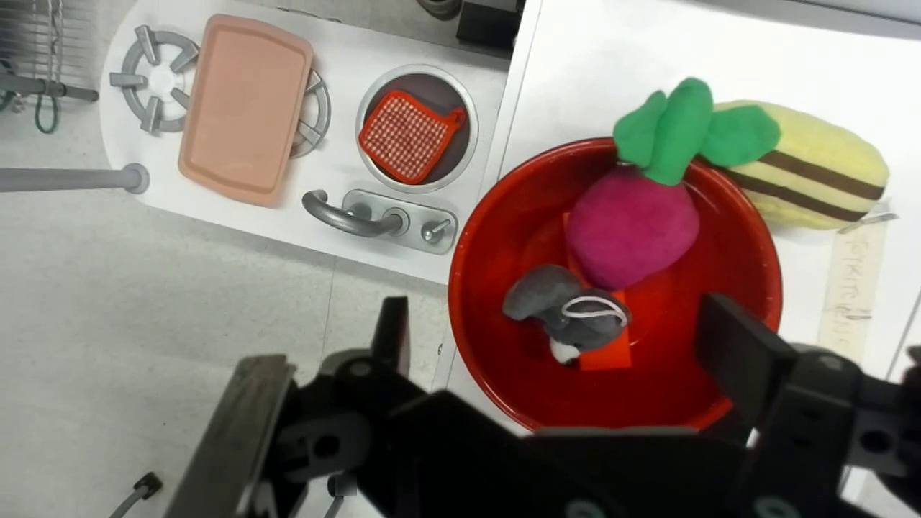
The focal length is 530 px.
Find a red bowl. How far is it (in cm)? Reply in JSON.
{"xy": [669, 392], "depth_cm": 29.1}
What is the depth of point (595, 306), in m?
0.270
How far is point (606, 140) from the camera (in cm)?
25.6
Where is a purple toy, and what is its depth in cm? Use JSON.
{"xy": [633, 226], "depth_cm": 24.5}
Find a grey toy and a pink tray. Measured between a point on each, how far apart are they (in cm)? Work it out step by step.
Grey toy: pixel (587, 326), depth ≈ 27.3 cm
Pink tray: pixel (245, 112), depth ≈ 70.6 cm
Gap in the image plane ≈ 42.1 cm
Depth gap = 70.6 − 27.3 = 43.3 cm
Straight-line distance = √(gap in the image plane² + depth gap²) = √(42.1² + 43.3²) = 60.4 cm
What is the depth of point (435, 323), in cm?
124.6
